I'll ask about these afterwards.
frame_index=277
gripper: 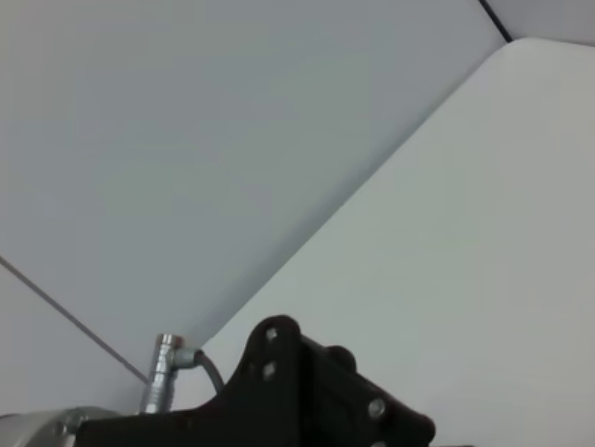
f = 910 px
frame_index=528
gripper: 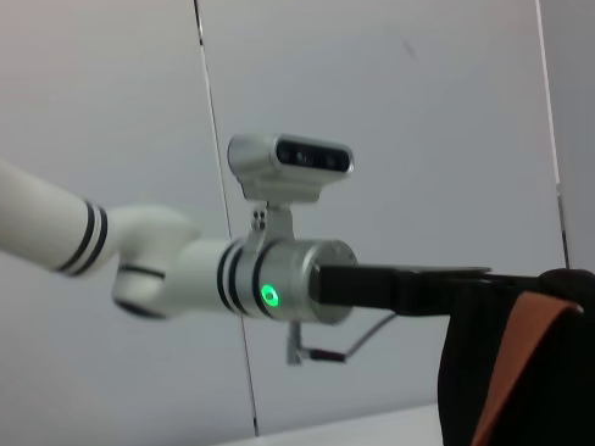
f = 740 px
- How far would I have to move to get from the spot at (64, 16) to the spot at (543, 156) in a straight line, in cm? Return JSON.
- {"answer_cm": 57.1}
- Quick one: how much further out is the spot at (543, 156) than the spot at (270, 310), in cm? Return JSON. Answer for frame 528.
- {"answer_cm": 41.2}
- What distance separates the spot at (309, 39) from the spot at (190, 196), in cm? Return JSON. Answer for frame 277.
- {"answer_cm": 15.0}
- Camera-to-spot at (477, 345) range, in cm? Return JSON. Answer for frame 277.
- {"answer_cm": 52.3}
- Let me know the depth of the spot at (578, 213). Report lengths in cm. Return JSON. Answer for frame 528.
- {"answer_cm": 89.0}
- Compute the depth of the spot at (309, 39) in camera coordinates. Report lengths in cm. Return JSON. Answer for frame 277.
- {"answer_cm": 69.3}
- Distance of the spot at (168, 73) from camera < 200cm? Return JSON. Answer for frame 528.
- {"answer": true}
